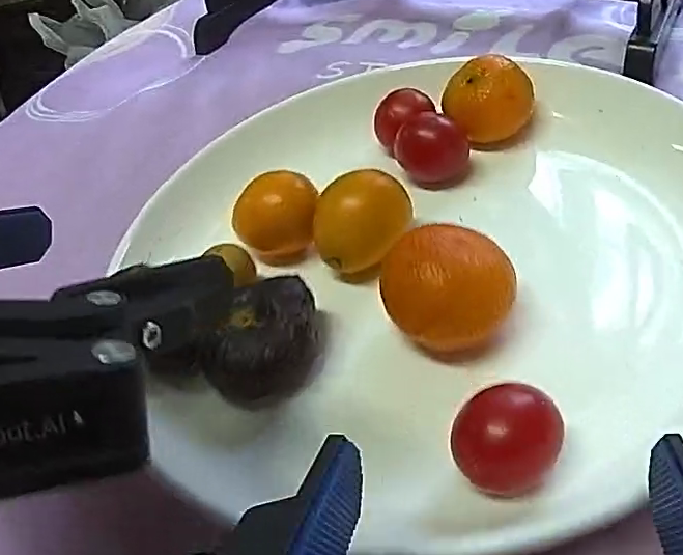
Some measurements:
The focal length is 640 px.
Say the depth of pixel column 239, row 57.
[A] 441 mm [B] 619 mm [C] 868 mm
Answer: [A]
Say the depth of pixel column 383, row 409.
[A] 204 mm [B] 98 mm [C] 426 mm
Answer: [A]
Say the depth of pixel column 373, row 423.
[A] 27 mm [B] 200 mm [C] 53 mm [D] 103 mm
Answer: [B]
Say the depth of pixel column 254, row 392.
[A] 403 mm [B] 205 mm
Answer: [B]
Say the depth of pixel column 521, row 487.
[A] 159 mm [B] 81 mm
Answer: [A]
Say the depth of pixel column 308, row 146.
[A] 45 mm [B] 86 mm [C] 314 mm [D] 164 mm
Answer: [C]
